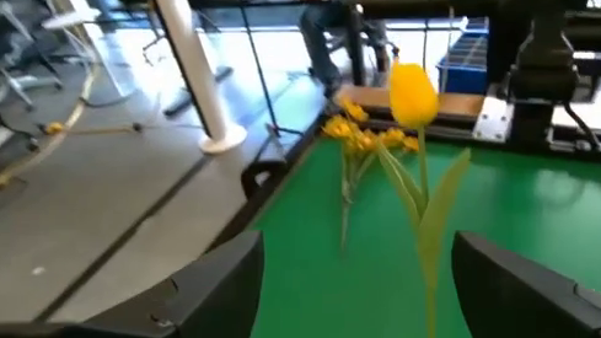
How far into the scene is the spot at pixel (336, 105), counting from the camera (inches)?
31.8 in, roughly.
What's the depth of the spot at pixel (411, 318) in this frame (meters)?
It's about 0.443 m away.
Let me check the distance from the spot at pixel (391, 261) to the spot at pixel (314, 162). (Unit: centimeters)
Around 25.9 cm.
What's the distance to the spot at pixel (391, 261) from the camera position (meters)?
Somewhere near 0.511 m.
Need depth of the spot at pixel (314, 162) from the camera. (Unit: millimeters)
Roughly 714 mm.
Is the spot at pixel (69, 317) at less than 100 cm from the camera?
No.
